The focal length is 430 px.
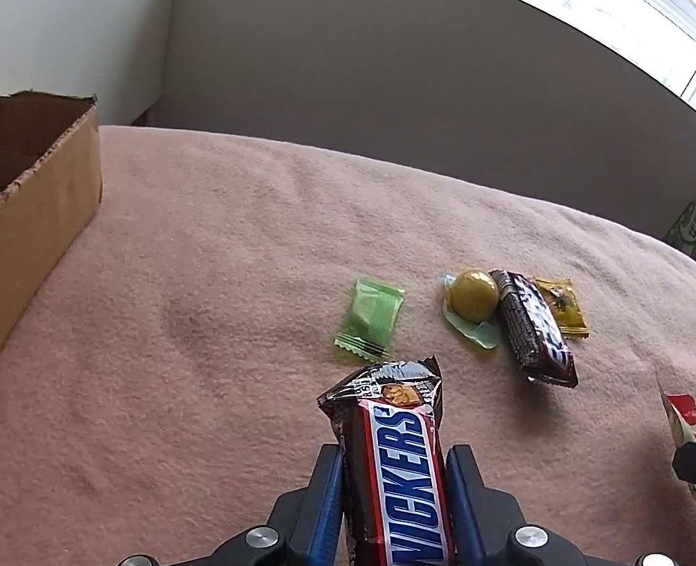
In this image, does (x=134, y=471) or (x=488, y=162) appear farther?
(x=488, y=162)

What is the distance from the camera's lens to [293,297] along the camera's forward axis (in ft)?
0.648

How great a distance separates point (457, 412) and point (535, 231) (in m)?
0.185

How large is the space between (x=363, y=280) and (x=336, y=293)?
0.016 meters

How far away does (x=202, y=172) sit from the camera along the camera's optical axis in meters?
0.256

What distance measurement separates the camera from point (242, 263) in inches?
8.07

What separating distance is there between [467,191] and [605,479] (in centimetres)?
22.8

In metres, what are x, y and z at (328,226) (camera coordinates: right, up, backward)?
(-0.011, 0.032, -0.243)

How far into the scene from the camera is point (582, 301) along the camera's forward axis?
25.5 centimetres

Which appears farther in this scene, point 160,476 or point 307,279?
point 307,279

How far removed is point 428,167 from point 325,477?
0.719m

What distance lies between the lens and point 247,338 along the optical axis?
0.177 meters

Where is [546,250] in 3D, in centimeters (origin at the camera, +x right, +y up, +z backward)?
(14.4, 2.8, -28.8)

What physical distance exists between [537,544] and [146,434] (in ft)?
0.436

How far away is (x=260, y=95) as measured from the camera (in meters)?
0.663

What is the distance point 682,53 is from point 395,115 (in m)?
1.430

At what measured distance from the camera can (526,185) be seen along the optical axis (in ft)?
2.490

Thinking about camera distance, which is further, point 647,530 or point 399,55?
point 399,55

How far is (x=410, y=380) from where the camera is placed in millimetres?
127

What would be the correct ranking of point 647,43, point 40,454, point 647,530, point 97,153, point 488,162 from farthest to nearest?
point 647,43 → point 488,162 → point 97,153 → point 647,530 → point 40,454

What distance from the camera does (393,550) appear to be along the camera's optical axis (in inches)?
3.23

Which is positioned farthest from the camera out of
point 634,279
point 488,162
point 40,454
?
point 488,162

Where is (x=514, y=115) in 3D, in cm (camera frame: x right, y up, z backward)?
(28.1, 30.4, -67.1)
